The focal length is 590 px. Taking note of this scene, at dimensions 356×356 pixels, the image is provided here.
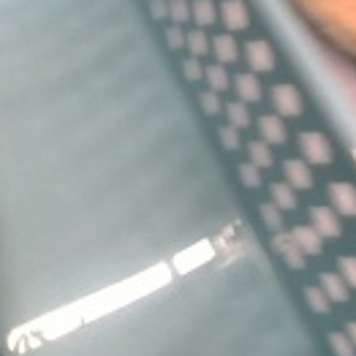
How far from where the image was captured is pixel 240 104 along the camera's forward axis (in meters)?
0.181

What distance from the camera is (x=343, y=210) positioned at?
5.77 inches

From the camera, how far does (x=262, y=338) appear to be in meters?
0.192

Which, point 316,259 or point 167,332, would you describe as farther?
point 167,332

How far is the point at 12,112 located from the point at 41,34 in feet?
0.123

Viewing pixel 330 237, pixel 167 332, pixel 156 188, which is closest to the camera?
pixel 330 237

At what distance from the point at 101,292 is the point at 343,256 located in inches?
3.18

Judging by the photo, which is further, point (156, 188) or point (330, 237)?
point (156, 188)

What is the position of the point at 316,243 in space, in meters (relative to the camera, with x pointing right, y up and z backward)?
(0.039, -0.018, -0.165)

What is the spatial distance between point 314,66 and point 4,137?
12.0 cm

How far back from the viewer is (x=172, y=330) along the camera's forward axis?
0.627 feet

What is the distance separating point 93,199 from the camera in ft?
0.681

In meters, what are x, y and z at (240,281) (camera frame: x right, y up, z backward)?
(0.021, -0.035, -0.200)

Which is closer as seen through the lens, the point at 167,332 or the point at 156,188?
the point at 167,332

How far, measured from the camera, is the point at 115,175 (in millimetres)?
212

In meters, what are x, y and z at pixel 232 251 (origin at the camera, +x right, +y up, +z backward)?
(0.019, -0.025, -0.204)

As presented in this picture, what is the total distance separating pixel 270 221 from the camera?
19.0 centimetres

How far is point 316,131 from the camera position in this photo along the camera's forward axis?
0.480 feet

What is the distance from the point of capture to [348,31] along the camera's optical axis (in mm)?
232

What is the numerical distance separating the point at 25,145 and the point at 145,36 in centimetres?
6.5

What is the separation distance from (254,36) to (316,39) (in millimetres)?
98

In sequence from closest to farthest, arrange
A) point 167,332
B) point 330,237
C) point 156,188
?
point 330,237, point 167,332, point 156,188
